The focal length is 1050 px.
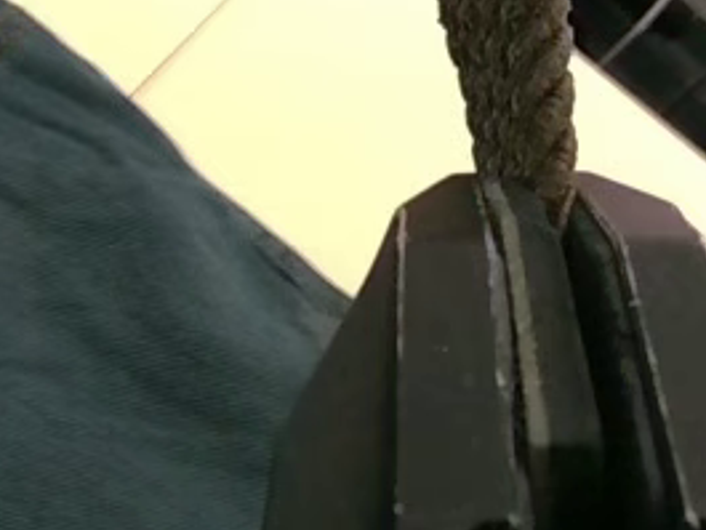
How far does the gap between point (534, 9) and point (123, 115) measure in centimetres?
25.0

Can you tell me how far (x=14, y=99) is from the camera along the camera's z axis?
301 mm

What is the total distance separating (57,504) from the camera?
23.6 centimetres

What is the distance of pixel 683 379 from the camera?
0.206ft

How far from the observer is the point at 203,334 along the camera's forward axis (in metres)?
0.287

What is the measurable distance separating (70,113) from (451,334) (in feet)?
0.859

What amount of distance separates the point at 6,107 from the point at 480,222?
248 millimetres

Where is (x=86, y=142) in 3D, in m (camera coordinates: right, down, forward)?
(-0.075, -0.035, 0.305)

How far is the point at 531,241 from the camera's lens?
3.00 inches

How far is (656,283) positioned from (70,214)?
0.240m

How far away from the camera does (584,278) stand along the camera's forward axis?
73mm

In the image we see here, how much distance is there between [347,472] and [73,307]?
8.65 inches

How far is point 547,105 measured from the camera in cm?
8.3

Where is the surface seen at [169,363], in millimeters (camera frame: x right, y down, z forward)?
(-46, 25, 276)

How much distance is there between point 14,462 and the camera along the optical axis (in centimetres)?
23.7

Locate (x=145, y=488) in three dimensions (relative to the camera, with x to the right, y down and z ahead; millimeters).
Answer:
(-48, 51, 251)

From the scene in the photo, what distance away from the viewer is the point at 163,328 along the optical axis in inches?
11.10
